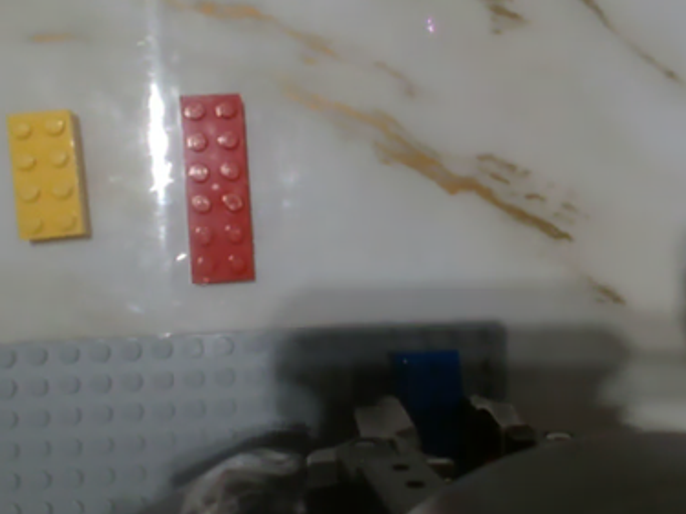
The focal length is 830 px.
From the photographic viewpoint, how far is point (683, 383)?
233 millimetres

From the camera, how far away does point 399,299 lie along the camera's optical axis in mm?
224

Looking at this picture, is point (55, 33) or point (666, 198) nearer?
point (55, 33)

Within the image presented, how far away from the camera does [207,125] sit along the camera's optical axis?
0.212 metres

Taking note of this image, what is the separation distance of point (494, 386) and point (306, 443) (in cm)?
5.3

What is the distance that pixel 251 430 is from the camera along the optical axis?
0.713 ft

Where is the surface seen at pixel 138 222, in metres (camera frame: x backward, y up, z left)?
(-0.215, 0.009, 0.054)

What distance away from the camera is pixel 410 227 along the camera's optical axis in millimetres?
224

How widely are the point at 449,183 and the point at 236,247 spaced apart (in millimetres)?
60

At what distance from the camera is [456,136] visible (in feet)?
0.740

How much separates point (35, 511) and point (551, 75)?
178 millimetres

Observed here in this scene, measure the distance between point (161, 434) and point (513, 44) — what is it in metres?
0.140

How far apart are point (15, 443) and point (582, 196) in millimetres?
164

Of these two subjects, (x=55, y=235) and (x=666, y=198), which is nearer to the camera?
(x=55, y=235)

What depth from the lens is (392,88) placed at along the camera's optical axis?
0.223 meters

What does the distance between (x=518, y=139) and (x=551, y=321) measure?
5.0cm

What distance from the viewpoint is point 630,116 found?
0.231 m

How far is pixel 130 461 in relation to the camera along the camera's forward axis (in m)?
0.213

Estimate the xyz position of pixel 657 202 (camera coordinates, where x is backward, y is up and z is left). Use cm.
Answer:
(-23.2, 1.5, -8.5)

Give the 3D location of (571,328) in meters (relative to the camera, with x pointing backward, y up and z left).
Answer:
(-0.230, -0.019, -0.062)

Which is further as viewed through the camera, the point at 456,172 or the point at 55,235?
the point at 456,172
